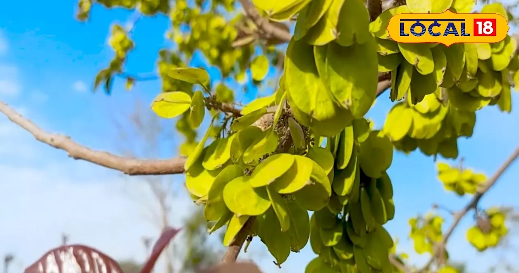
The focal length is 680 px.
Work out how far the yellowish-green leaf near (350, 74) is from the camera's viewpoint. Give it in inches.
7.1 inches
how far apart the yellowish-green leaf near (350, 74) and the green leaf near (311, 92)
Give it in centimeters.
1.2 centimeters
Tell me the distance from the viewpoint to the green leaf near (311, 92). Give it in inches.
7.3 inches
